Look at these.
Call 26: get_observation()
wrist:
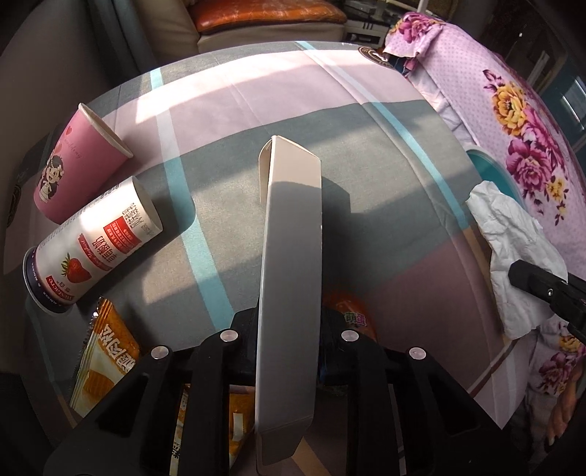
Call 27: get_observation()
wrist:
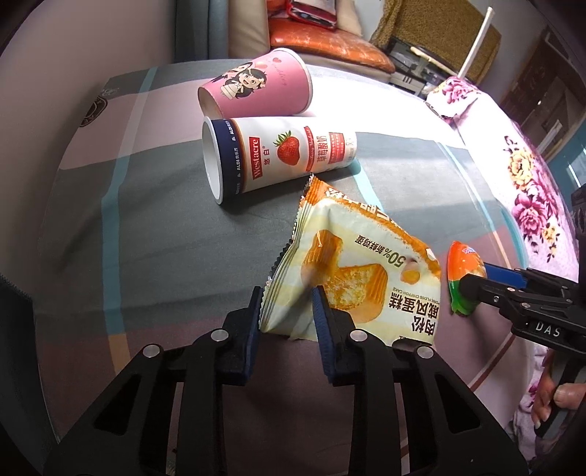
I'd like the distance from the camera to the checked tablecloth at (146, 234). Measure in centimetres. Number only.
13.3
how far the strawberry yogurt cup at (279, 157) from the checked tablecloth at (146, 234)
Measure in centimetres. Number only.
10.2
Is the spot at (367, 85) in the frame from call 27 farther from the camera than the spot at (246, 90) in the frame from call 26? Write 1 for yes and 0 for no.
1
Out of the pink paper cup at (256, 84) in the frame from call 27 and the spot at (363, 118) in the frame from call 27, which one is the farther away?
spot at (363, 118) in the frame from call 27
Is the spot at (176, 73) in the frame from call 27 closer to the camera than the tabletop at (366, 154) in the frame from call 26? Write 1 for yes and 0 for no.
0
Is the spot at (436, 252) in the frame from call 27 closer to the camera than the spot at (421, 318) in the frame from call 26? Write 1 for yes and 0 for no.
0
